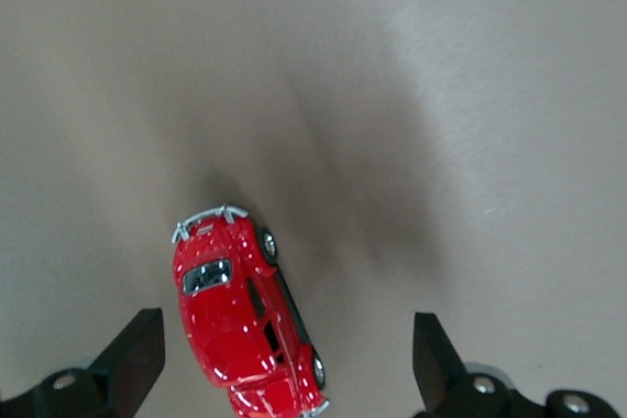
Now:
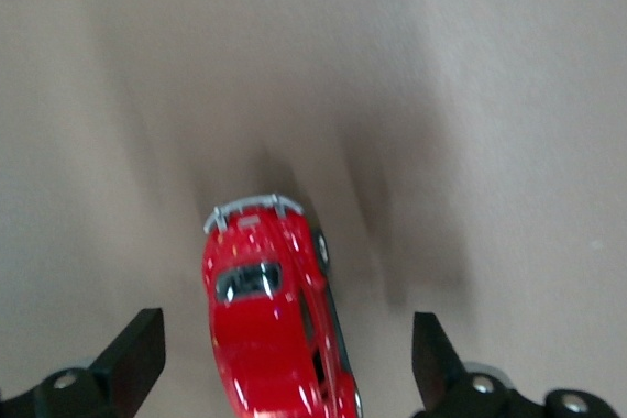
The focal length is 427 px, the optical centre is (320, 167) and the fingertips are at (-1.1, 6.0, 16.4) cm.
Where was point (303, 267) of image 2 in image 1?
[251, 261]
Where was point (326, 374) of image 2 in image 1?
[280, 343]
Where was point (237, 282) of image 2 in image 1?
[200, 278]
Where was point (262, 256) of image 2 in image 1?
[218, 256]
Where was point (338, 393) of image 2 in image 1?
[296, 359]
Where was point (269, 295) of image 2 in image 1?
[226, 285]
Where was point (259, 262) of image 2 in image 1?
[216, 260]
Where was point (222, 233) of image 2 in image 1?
[186, 241]
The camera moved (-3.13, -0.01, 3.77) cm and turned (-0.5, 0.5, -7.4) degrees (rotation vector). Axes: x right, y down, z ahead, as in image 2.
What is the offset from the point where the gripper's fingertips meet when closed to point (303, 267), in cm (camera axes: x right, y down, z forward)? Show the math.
Match in image 1: (251, 261)
Lens distortion: small
Corrected for the turn = (251, 261) rotated by (0.5, -0.5, 7.4) degrees = (236, 247)
Parallax in x = 236 - 303 = -67 px
Pixels from centre = 236 - 320 = -84 px
Depth = (focal length · move right - pixels from centre · move ahead) / parallax = (427 · (-3.13) - (-84) · 3.77) / (-67) = (-1336.51 - (-316.68)) / (-67) = -1019.83 / (-67) = 15.2 cm
Right of the camera = (x - centre x) · depth / focal length = (303 - 320) · 15.2 / 427 = -0.6 cm
Down from the camera = (y - centre y) · depth / focal length = (267 - 167) · 15.2 / 427 = 3.6 cm
Offset = (right, down, depth) - fingertips = (-0.6, 3.6, 15.2) - (-1.1, 6.0, 16.4) = (0.5, -2.4, -1.2) cm
Would the fingertips close on that exact spot? no
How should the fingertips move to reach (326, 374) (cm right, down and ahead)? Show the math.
Match in image 1: (280, 343)
Lens distortion: small
Corrected for the turn = (280, 343) rotated by (0.5, -0.5, 7.4) degrees = (254, 332)
Parallax in x = 254 - 326 = -72 px
Pixels from centre = 254 - 320 = -66 px
Depth = (focal length · move right - pixels from centre · move ahead) / parallax = (427 · (-3.13) - (-66) · 3.77) / (-72) = (-1336.51 - (-248.82)) / (-72) = -1087.69 / (-72) = 15.1 cm
Right of the camera = (x - centre x) · depth / focal length = (326 - 320) · 15.1 / 427 = 0.2 cm
Down from the camera = (y - centre y) · depth / focal length = (374 - 167) · 15.1 / 427 = 7.3 cm
Offset = (right, down, depth) - fingertips = (0.2, 7.3, 15.1) - (-1.1, 6.0, 16.4) = (1.3, 1.3, -1.3) cm
Would the fingertips close on that exact spot? maybe
